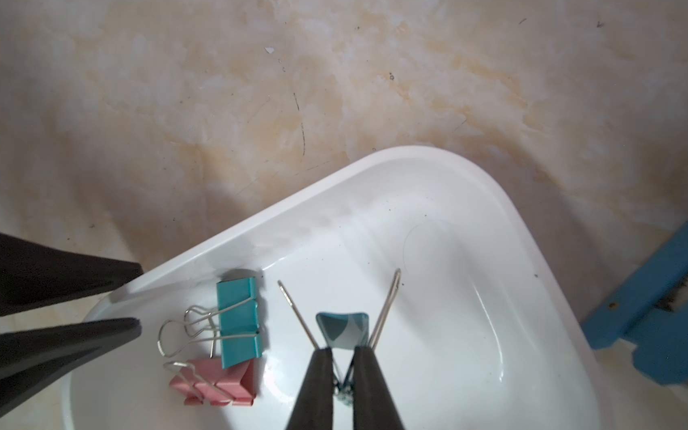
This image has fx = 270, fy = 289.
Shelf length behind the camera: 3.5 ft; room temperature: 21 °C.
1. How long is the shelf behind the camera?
It's 3.5 ft long.
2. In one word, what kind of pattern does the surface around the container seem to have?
Marbled
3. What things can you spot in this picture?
I can see a white tray holding some binder clips, dark gripper fingers, and a blue object at the right edge.
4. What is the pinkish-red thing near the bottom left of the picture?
It is a binder clip with metal wire handles.
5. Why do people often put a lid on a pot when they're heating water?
A lid traps heat and steam, so the water comes to a boil faster.
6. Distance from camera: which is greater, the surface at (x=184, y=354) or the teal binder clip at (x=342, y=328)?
The surface at (x=184, y=354)
